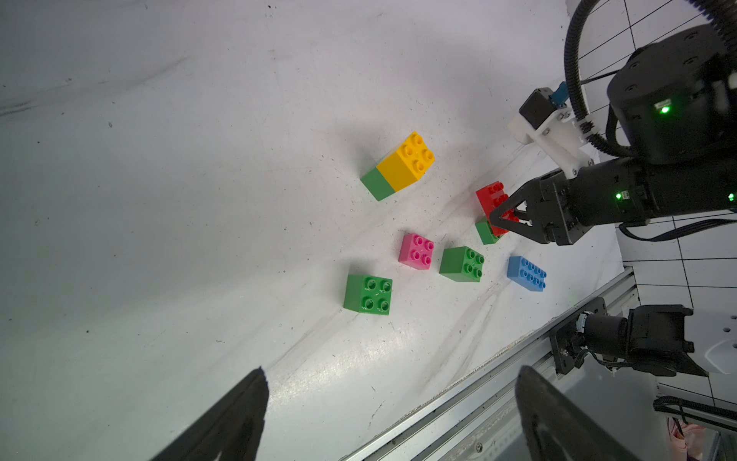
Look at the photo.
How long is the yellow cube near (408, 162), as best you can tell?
about 48 mm
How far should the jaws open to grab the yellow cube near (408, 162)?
about 32 mm
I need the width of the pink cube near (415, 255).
about 36 mm
